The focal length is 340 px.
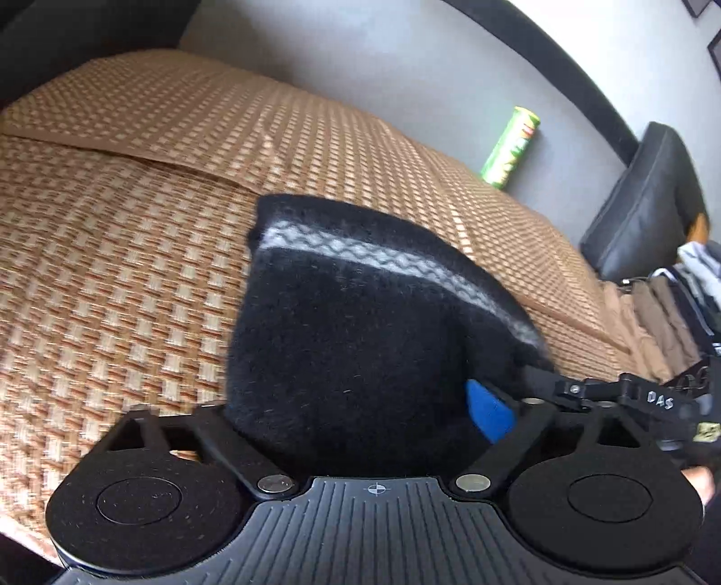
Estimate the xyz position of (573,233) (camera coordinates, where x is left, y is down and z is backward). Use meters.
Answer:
(-0.622, -0.212, -0.873)

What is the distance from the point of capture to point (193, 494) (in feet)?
0.166

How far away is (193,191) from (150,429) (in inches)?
6.93

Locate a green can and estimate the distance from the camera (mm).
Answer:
[512,149], 647 mm

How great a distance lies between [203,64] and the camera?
358 millimetres

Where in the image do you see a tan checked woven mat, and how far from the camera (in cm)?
(117, 279), 13.3 cm

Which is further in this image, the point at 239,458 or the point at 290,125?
the point at 290,125

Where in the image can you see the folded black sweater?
(361, 360)

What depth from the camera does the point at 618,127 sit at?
2.133ft

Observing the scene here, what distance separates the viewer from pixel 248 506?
0.172ft

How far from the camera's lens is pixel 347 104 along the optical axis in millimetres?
589

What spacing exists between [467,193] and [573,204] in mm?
558

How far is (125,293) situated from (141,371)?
4.3 cm

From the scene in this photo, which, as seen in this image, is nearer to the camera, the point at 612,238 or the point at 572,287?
the point at 572,287

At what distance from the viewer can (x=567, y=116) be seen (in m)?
0.639

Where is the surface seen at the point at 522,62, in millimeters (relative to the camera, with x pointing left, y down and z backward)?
(-345, -546, -550)

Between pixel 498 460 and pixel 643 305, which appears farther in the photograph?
pixel 643 305

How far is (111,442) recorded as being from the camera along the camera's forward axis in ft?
0.205

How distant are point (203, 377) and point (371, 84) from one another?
64.4 cm

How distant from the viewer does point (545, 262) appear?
1.555 feet
